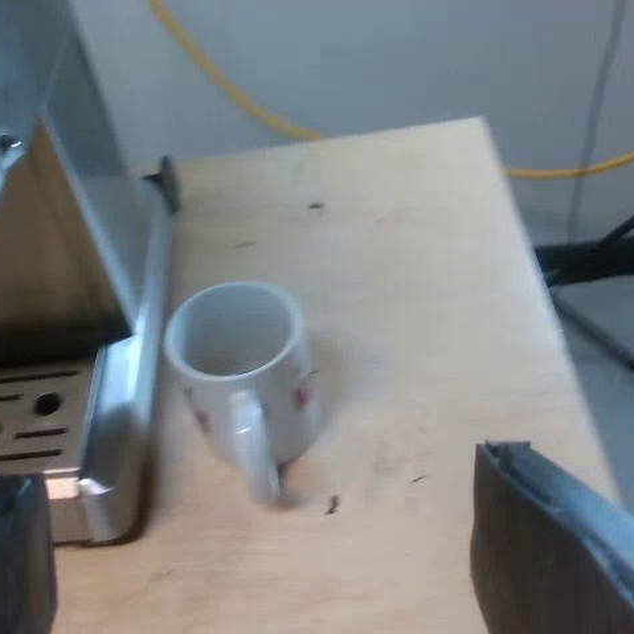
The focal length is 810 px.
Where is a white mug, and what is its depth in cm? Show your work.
Pixel: (237, 347)
Opposite edges: (213, 286), (290, 460)
Size in the image = sqrt((290 - 213)**2 + (460 - 286)**2) = 190 px
Actual size ~ 12.1 cm
Depth = focal length * actual size / size in the image = 810 * 12.1 / 190 = 51.6 cm
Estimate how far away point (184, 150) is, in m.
1.30
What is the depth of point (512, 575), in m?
0.10
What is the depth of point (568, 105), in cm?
123.0
